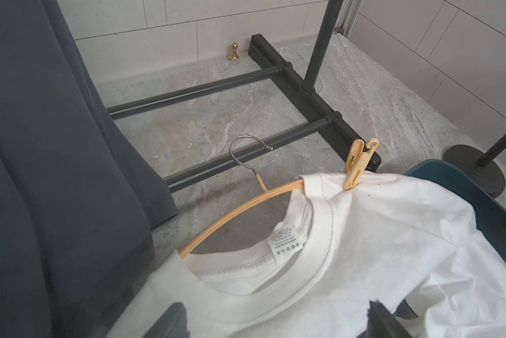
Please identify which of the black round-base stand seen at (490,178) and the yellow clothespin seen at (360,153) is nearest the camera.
yellow clothespin
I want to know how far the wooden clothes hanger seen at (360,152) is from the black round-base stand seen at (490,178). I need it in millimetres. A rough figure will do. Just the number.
370
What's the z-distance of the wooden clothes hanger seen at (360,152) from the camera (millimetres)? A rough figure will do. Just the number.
313
